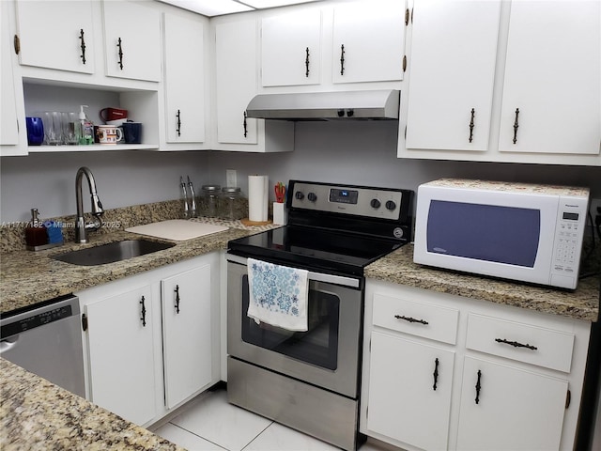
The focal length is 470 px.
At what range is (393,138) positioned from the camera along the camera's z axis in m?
2.50

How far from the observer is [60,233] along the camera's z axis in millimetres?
2254

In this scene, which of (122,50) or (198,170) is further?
(198,170)

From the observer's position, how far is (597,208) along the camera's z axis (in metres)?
2.02

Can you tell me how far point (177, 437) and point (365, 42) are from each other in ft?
6.82

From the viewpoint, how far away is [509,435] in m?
1.79

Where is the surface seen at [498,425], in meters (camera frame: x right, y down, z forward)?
(0.76, 0.77, 1.80)

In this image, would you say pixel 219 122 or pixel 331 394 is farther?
pixel 219 122

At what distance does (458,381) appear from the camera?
6.12ft

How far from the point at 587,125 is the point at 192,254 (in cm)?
174

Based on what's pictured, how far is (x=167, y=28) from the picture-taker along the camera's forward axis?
7.97ft

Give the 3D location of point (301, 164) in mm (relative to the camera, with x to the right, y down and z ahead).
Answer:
(9, -367, 2828)

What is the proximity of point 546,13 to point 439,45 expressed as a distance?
0.41 metres

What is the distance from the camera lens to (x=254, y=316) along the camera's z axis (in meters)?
2.23

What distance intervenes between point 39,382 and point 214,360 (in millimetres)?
1599

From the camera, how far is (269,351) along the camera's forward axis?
230 cm

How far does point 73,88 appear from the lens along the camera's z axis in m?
2.34

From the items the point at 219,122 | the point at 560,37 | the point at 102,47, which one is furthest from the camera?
the point at 219,122

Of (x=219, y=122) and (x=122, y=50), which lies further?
(x=219, y=122)

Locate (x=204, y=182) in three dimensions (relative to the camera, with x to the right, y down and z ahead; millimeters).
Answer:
(-661, -293, 3207)

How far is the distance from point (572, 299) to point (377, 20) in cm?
145

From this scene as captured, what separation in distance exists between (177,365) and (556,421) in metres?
1.63

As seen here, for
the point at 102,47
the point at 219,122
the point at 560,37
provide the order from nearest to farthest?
the point at 560,37, the point at 102,47, the point at 219,122
